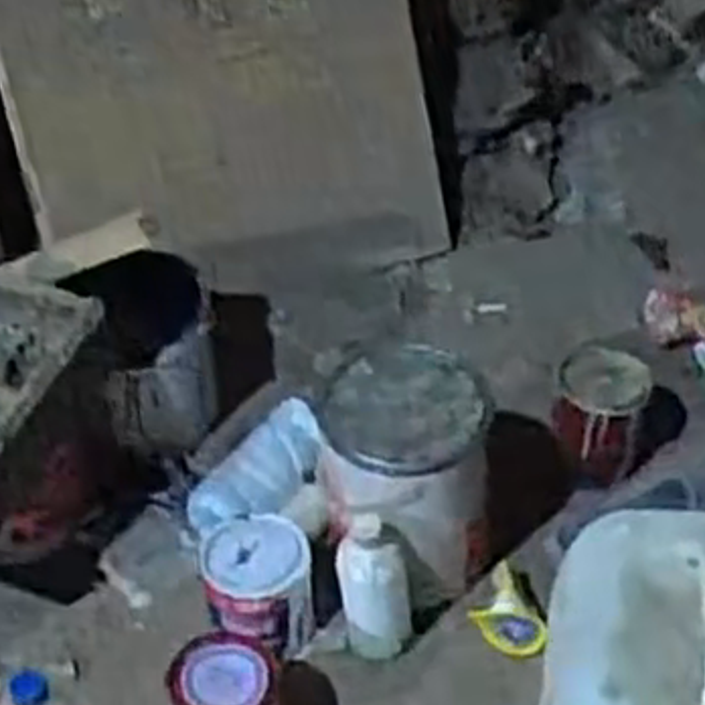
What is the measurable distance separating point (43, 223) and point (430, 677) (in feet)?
2.979

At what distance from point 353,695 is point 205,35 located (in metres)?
0.933

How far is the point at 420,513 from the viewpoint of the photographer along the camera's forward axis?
141.9cm

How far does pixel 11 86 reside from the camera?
189.7 centimetres

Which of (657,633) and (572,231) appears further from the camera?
(572,231)

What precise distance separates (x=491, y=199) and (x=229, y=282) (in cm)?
43.0

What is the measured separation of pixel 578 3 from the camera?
2198mm

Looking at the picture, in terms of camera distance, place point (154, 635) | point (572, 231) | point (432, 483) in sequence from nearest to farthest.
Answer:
point (432, 483) → point (154, 635) → point (572, 231)

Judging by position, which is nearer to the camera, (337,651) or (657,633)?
(657,633)

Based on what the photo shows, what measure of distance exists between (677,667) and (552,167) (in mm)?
1233

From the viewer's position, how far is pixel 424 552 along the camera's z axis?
145.7cm

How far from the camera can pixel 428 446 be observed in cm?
137.8

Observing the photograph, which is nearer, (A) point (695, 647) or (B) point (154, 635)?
(A) point (695, 647)

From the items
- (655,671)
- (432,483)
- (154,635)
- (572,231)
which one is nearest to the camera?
(655,671)

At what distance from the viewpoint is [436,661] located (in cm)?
149.5

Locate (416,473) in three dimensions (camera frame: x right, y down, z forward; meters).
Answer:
(0.063, 0.119, 1.377)

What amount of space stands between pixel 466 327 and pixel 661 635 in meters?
0.894

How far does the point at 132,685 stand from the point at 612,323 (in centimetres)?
84.8

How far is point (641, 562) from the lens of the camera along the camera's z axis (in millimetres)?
1092

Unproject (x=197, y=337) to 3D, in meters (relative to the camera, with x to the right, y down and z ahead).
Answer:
(-0.187, -0.017, 1.711)

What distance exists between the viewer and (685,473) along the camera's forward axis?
1666mm

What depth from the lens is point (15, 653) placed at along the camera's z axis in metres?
1.542

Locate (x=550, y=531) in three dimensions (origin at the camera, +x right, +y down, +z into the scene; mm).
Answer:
(227, 206, 1588)
